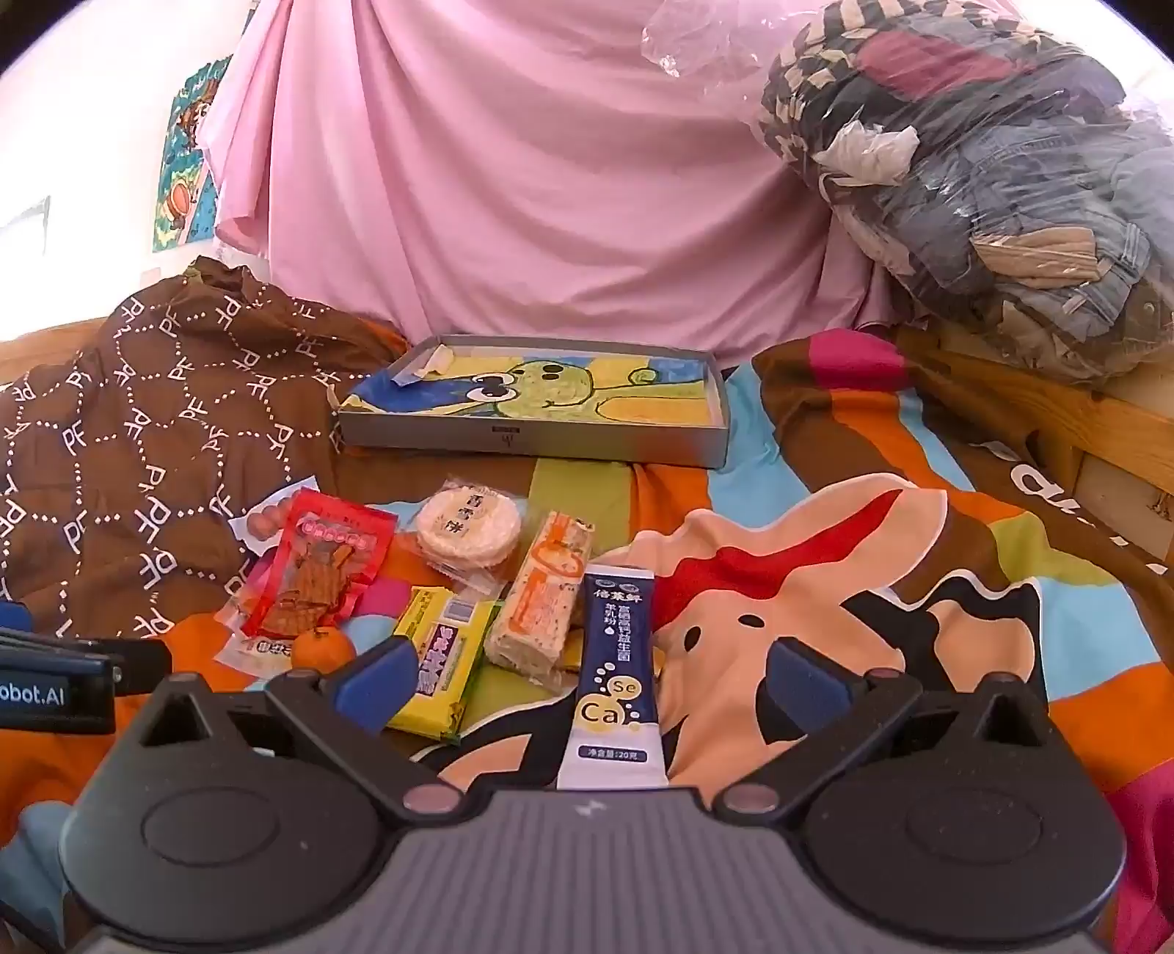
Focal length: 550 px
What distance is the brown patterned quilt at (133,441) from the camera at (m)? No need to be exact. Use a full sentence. The estimated depth of the brown patterned quilt at (133,441) from the camera is 0.36 m.
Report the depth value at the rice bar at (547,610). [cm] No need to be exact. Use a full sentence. Looking through the camera, the rice bar at (547,610) is about 28 cm away.
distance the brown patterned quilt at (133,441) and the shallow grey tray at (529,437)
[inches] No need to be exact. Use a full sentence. Measured in 3D, the distance from the brown patterned quilt at (133,441) to the shallow grey tray at (529,437) is 15 in.
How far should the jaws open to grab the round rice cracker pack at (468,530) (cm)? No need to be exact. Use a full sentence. The real-world width of the round rice cracker pack at (468,530) is close to 7 cm.
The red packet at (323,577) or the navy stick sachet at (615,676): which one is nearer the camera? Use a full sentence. The nearer to the camera, of the red packet at (323,577) and the navy stick sachet at (615,676), is the navy stick sachet.
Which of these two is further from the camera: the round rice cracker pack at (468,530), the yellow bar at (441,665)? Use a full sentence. Of the round rice cracker pack at (468,530) and the yellow bar at (441,665), the camera is farther from the round rice cracker pack.
